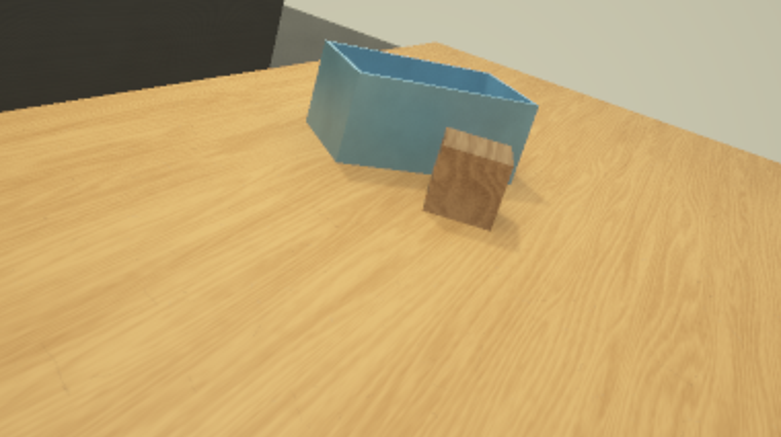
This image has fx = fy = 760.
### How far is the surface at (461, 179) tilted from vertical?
About 0°.

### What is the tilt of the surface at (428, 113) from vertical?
About 0°.

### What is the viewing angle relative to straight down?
About 68°.

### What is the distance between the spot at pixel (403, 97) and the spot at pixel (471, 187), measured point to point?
About 8.7 centimetres.

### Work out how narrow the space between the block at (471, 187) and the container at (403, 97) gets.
About 2.6 centimetres.

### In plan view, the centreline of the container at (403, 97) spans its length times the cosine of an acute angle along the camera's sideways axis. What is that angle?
About 21°.

